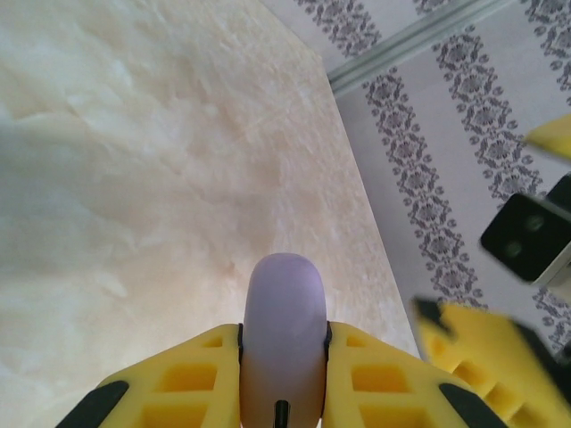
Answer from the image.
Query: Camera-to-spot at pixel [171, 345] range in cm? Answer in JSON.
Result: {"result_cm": 18.0}
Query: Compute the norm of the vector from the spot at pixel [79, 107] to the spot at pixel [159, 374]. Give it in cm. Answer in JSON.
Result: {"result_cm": 16.2}
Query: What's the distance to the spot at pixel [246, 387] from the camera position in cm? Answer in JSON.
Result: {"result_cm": 7.6}
